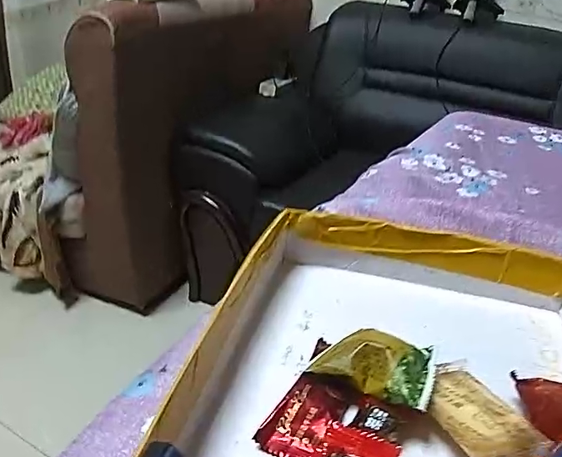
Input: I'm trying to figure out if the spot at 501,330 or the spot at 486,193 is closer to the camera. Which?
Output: The spot at 501,330.
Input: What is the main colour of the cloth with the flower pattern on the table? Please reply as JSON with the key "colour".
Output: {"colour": "purple"}
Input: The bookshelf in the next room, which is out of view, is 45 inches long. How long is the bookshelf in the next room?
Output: The bookshelf in the next room is 45 inches long.
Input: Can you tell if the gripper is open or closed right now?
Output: No, too little of the gripper can be seen to tell whether it is open or closed.
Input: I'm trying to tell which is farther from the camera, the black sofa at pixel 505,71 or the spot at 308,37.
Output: The spot at 308,37.
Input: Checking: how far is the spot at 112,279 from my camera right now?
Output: 1.52m.
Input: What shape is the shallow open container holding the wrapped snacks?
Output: It looks rectangular.
